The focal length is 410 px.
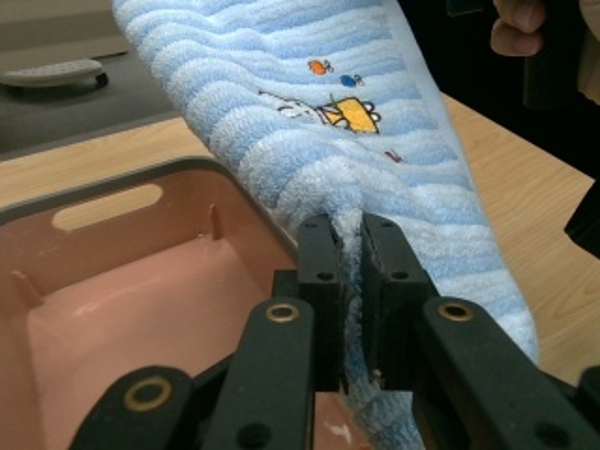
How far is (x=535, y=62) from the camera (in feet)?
0.659

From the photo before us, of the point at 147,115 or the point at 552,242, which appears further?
the point at 147,115

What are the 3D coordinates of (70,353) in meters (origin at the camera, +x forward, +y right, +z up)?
(0.300, -0.170, -0.095)

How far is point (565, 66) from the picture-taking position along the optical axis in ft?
0.644

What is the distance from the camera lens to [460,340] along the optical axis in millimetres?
63

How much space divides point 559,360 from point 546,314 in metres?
0.044

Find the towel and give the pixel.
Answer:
(357,132)

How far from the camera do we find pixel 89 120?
157.7 cm

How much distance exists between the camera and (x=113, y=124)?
156.6cm

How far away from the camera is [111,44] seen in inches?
51.33

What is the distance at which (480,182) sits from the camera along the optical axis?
47.7cm

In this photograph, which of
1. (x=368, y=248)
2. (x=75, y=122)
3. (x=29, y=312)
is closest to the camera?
(x=368, y=248)

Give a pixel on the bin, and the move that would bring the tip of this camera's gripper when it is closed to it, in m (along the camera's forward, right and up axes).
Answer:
(107, 282), offset (0.235, -0.176, -0.043)

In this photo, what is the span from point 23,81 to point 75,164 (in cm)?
153.0

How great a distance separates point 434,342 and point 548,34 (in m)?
0.192

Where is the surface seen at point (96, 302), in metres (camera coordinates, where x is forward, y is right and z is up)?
(0.332, -0.166, -0.064)

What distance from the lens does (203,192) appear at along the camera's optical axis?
1.165 feet

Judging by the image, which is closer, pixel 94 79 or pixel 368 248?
pixel 368 248

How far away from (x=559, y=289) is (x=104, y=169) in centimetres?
48.6
